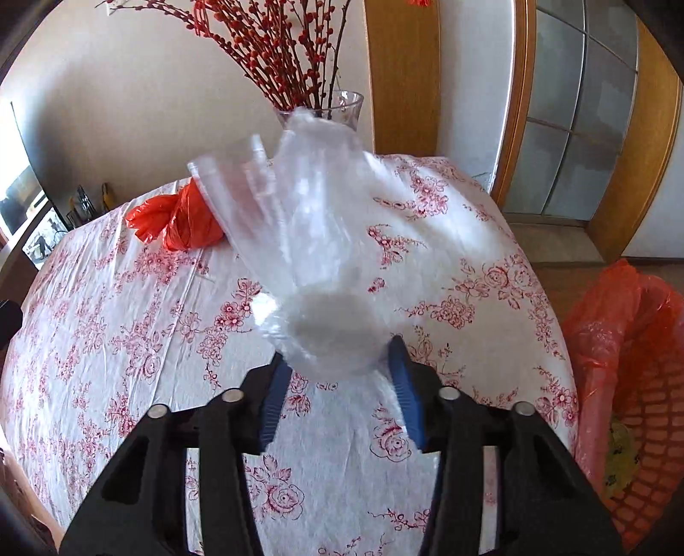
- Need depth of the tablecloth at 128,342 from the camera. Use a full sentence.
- The image puts the tablecloth at 128,342 at a depth of 5.6 inches.
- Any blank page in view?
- No.
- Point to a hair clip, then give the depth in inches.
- This photo doesn't show any hair clip.
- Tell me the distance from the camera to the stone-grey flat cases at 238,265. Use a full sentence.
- I can't find the stone-grey flat cases in this picture.
